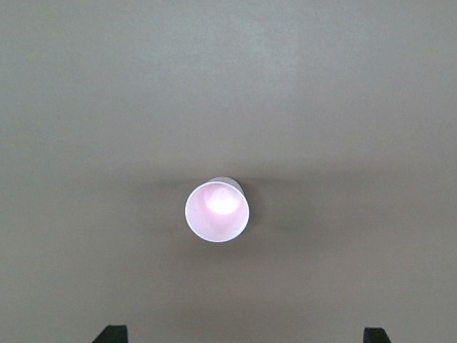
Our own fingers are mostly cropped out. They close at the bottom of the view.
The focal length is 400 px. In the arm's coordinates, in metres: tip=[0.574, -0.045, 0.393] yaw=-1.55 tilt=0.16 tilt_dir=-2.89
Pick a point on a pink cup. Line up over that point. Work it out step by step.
Pink cup: pixel (217, 211)
Going straight down, the gripper lands at: (254, 160)
Gap right in the picture ≈ -0.053 m
Gap up in the picture ≈ -0.070 m
Picture right, in the arm's axes = (cos(yaw), sin(yaw)) = (cos(-1.55), sin(-1.55)) = (0.021, -1.000)
Picture up, in the arm's axes = (-sin(yaw), cos(yaw)) = (1.000, 0.021)
Move = gap right × picture right + gap up × picture up = -0.053 × (0.021, -1.000) + (-0.070) × (1.000, 0.021) = (-0.071, 0.052) m
Goal = tip + move = (0.574, -0.045) + (-0.071, 0.052) = (0.503, 0.007) m
Length of the move = √((-0.071)² + 0.052²) = 0.088 m
Lined up already (within 0.02 m)? 0.088 ≥ 0.02, so no
